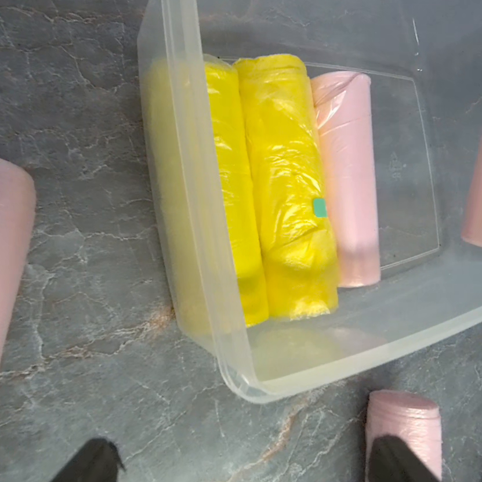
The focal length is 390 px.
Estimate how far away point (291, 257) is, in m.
0.218
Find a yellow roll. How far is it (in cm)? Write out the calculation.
Pixel: (276, 95)
Edges: (271, 56), (307, 316)
Apparent size = √((307 − 271)² + (316 − 56)²) = 262 px
True size ≈ 13.8 cm
Distance from the camera = focal length × true size / apparent size = 390 × 13.8 / 262 = 20.5 cm
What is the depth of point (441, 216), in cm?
36.6
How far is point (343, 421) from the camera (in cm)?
28.8
